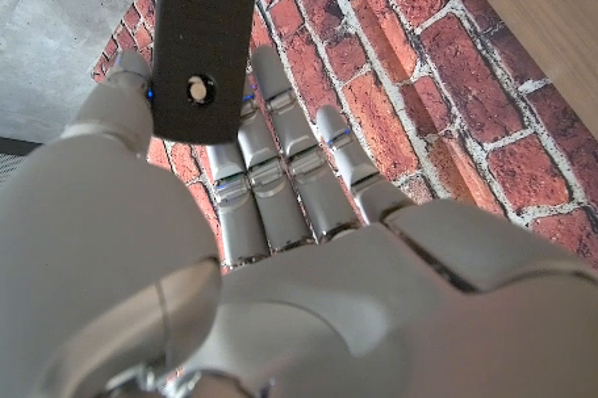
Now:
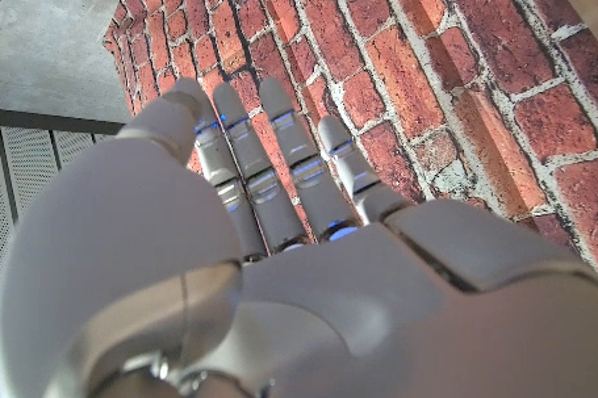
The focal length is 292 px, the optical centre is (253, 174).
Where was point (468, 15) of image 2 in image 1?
[439, 65]
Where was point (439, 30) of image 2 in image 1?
[413, 79]
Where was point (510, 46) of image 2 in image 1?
[480, 97]
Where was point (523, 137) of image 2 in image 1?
[497, 186]
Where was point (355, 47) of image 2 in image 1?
[333, 91]
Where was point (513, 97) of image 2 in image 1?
[485, 146]
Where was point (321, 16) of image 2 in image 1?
[301, 60]
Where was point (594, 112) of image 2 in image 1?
[564, 164]
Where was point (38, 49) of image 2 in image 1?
[26, 77]
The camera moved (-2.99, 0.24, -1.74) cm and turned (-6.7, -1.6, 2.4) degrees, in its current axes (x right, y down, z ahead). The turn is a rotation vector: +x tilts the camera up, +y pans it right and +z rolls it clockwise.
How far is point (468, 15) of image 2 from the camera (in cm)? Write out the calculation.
Same point in image 1: (439, 65)
Lens distortion: small, but non-square pixels can throw off triangulation
Depth ≈ 42.1 cm
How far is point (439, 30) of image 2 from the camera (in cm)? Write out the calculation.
Same point in image 1: (413, 79)
Lens distortion: small, but non-square pixels can throw off triangulation
Depth ≈ 45.0 cm
